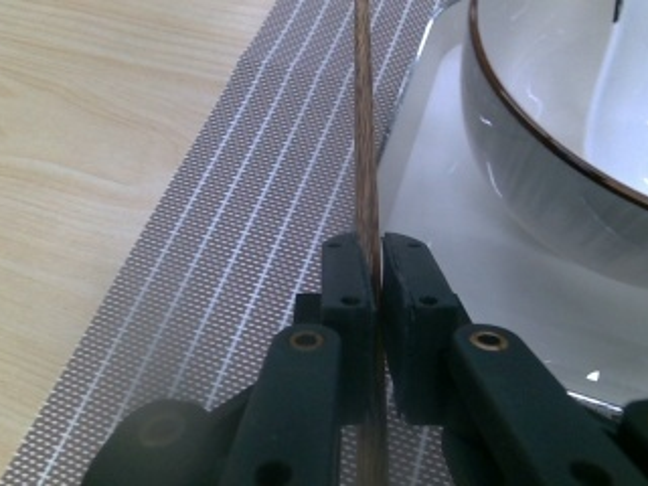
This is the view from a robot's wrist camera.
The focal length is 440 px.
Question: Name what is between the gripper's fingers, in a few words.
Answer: A thin brown stick

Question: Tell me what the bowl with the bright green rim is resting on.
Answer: The bowl's rim is brown, not bright green, and it is resting on a white plate or tray.

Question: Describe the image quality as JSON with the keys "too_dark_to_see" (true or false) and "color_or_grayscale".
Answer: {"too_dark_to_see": false, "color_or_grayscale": "color"}

Question: In terms of distance to the camera, which is greater: the spot at (94, 231) or the white bowl near (632, 152)?
Answer: My answer is the spot at (94, 231).

Question: What margin of depth does the spot at (106, 39) have over the spot at (440, 104)? A rough figure will do.
Answer: Just about 4 centimetres.

Question: Give the depth of the spot at (144, 343) relative to the camera. A rough figure will do.
Answer: It's about 15 centimetres away.

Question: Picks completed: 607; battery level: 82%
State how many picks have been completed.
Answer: 607 picks

